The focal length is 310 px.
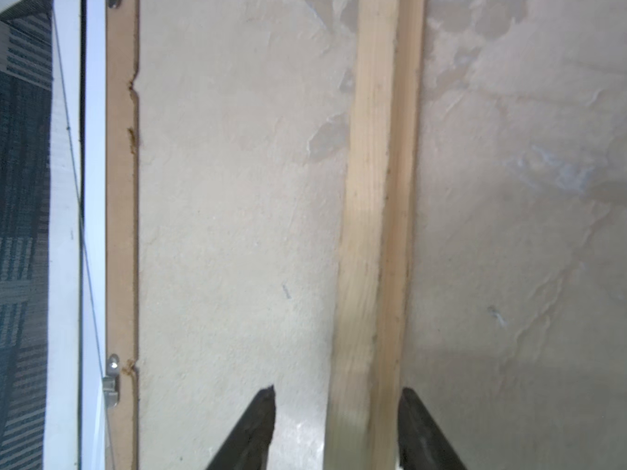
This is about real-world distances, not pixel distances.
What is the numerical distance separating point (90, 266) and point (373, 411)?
0.161 m

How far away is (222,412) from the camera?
0.458 ft

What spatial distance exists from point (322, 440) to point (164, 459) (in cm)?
8.1

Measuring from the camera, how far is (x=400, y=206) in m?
0.108

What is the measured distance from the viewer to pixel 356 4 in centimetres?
12.6

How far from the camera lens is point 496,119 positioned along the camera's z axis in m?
0.103

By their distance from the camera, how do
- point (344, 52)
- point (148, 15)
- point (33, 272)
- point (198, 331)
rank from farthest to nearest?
point (33, 272), point (148, 15), point (198, 331), point (344, 52)

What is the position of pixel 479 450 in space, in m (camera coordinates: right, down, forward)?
(0.054, 0.066, 0.099)

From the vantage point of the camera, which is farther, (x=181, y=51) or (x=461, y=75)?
(x=181, y=51)

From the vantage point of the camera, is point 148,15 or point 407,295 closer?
point 407,295

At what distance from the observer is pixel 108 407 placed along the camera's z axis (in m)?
0.164

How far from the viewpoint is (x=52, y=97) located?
20.1cm

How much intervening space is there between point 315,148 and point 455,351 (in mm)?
88

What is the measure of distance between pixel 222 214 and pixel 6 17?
8.99 inches

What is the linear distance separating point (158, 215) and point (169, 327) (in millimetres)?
51

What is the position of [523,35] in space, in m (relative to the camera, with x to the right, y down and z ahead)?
(0.071, -0.063, 0.101)

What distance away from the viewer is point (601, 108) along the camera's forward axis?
0.297 ft

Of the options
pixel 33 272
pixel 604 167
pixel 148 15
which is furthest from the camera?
pixel 33 272

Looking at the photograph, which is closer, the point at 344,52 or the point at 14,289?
the point at 344,52

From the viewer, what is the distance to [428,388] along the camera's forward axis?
0.106 m

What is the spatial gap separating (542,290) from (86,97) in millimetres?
239

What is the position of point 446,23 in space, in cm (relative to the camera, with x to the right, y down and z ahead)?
(4.9, -7.3, 11.1)

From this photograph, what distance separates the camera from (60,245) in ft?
0.616
